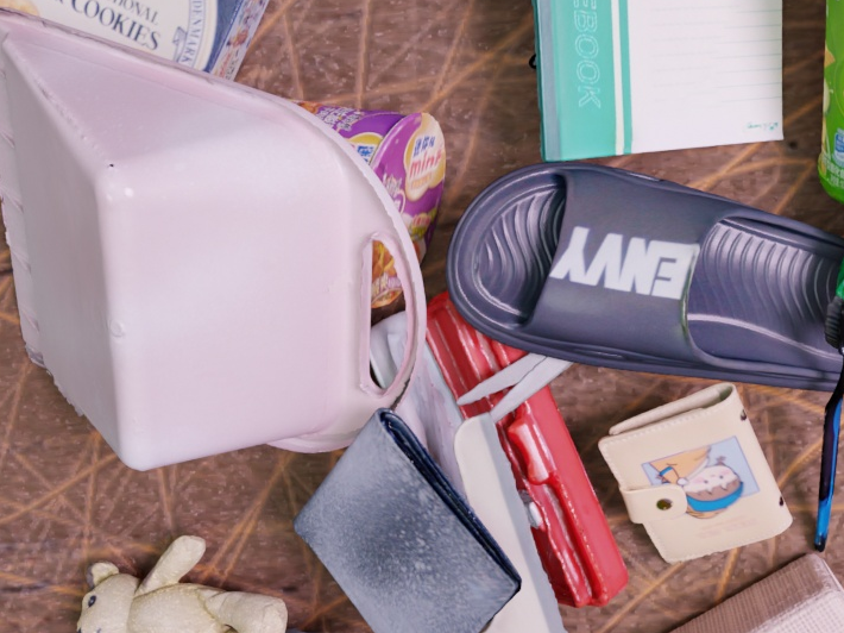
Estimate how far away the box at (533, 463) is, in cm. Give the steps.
Edge pixels: (445, 294), (610, 600)
Physical size ≈ 20.0 cm
Apparent size = √((610 − 445)² + (600 − 294)²) = 348 px
Focal length ≈ 1090 px
Depth = focal length × physical size / apparent size = 1090 × 20.0 / 348 = 62.6 cm
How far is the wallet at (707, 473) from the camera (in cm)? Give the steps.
Edge pixels: (663, 404), (726, 551)
Physical size ≈ 9.2 cm
Apparent size = √((726 − 663)² + (551 − 404)²) = 160 px
Depth = focal length × physical size / apparent size = 1090 × 9.2 / 160 = 62.7 cm
